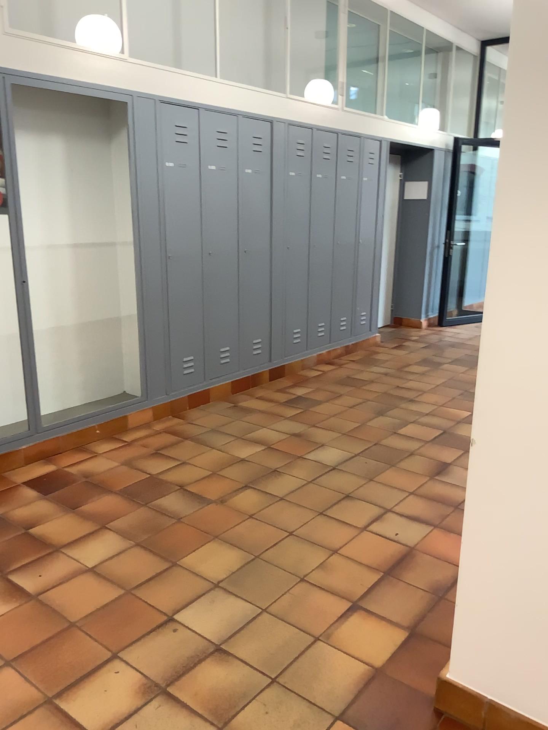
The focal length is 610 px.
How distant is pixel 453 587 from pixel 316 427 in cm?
239

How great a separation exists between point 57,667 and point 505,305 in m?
1.81

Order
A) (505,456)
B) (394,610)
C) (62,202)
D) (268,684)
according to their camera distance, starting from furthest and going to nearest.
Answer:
(62,202) > (394,610) > (268,684) > (505,456)

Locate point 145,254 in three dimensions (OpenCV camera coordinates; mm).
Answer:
(-858, -696, 4086)

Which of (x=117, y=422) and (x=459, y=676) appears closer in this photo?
(x=459, y=676)

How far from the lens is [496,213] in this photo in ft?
4.96

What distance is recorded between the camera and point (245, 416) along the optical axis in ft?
14.4

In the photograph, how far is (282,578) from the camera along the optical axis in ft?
8.23

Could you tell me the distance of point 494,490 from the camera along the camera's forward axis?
163cm

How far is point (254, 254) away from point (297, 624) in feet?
10.9

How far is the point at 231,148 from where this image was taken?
4.59 meters

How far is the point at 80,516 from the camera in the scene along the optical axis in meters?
2.99

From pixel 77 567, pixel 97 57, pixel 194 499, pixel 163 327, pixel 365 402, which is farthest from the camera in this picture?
pixel 365 402

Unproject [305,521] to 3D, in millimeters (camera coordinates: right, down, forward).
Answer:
(159, 808, 2969)

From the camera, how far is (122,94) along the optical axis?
3752 millimetres

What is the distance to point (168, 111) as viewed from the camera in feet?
13.3

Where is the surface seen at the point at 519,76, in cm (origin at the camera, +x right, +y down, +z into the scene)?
(58, -65, 141)

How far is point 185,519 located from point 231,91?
3082 millimetres

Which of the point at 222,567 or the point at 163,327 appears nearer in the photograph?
the point at 222,567

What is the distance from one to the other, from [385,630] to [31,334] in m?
2.76

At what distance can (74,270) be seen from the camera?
414 centimetres

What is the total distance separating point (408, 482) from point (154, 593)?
1.61 metres
